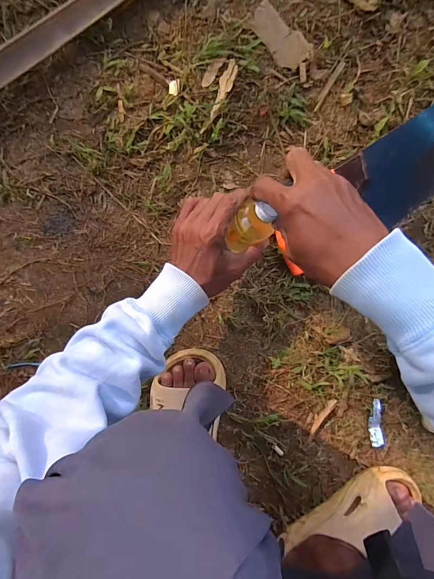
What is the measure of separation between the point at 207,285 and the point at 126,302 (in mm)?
98

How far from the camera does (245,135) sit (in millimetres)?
470

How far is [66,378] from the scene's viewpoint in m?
0.288

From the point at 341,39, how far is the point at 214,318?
448 mm

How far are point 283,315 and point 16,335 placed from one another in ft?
1.389

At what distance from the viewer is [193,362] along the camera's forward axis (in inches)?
19.32

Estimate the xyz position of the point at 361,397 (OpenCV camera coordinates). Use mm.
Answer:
(239, 180, 512)

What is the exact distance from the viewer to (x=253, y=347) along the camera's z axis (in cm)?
51.4

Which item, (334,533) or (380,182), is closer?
(380,182)

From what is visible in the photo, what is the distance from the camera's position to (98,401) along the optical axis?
28.2cm

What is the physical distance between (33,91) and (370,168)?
19.01 inches

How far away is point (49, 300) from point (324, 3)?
59.3 centimetres

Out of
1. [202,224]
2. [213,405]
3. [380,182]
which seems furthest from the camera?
[380,182]

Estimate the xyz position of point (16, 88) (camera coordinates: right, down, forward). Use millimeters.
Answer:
(-282, -282, 454)

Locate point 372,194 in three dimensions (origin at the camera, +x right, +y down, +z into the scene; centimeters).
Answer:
(20.8, -12.6, 41.7)

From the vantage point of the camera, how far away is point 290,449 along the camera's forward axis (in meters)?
0.521

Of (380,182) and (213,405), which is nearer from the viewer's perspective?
(213,405)

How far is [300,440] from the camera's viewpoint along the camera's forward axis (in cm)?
52.1

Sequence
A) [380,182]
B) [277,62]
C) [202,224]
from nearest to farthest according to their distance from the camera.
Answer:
[202,224]
[380,182]
[277,62]

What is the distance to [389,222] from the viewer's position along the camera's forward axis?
419 millimetres

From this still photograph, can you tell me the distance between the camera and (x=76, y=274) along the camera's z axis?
48.9cm

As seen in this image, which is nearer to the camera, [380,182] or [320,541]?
[380,182]

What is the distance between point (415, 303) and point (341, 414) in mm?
364
